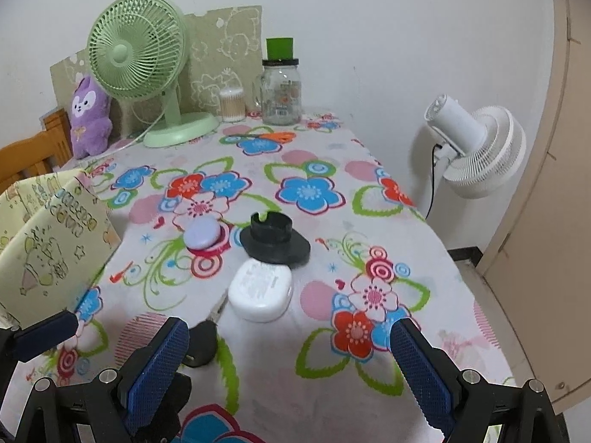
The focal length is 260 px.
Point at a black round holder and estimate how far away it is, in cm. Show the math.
Location: (270, 241)
Edge pixels: (241, 232), (309, 244)
Size in the image = √((309 - 241)² + (244 - 232)²) = 69 px
Real size ≈ 6.3 cm
Depth = focal length · real size / size in the image = 260 · 6.3 / 69 = 23.7 cm
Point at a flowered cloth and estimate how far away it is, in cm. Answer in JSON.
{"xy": [303, 413], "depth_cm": 13.8}
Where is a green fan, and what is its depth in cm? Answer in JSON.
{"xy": [137, 45], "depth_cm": 27.3}
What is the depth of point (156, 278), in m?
0.22
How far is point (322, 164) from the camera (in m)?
0.36
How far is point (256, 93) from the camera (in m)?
0.56
